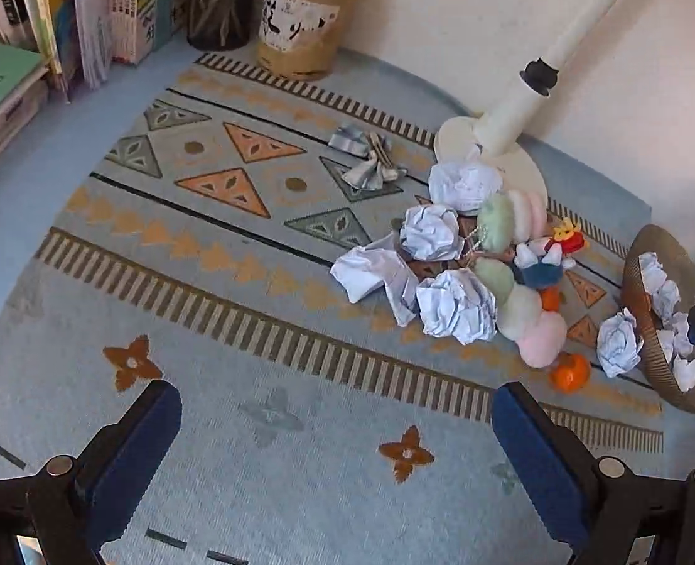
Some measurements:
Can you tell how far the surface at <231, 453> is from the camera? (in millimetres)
220 millimetres.
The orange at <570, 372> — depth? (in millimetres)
299 millimetres.
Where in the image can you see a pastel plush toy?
<495, 278>
